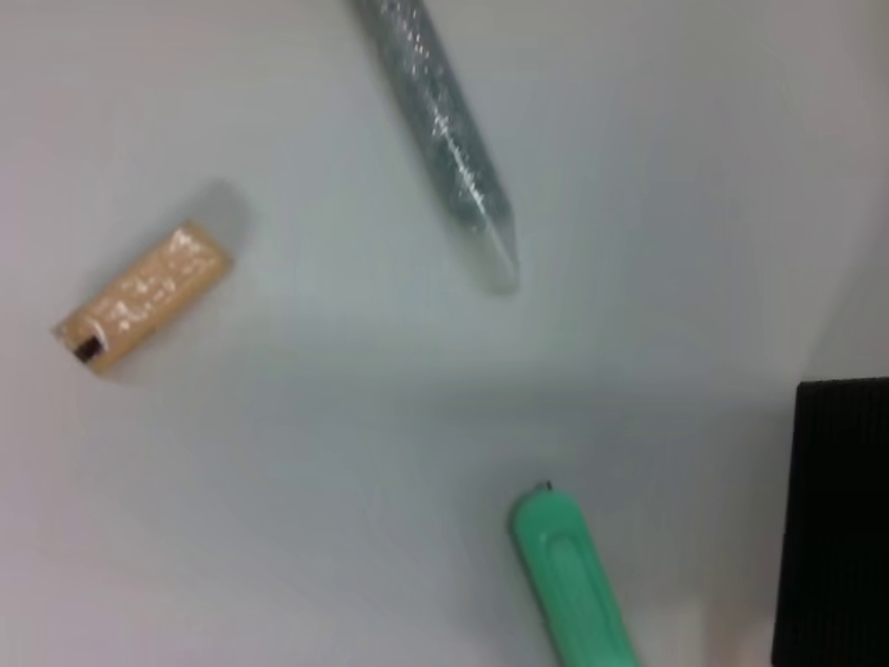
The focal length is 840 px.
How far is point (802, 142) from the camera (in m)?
0.222
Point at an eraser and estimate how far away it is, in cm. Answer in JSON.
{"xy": [140, 298], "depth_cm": 15.2}
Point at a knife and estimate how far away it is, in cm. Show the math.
Pixel: (572, 591)
Edge pixels: (535, 597), (604, 571)
Span in the image = √((604 − 535)² + (597 − 571)²) = 74 px
Real span ≈ 1.6 cm
Depth = focal length × real span ÷ span in the image = 840 × 1.6 ÷ 74 = 18.2 cm
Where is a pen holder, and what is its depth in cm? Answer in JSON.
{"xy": [834, 528], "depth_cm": 19.3}
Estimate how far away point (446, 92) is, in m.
0.182
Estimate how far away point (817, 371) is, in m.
0.217
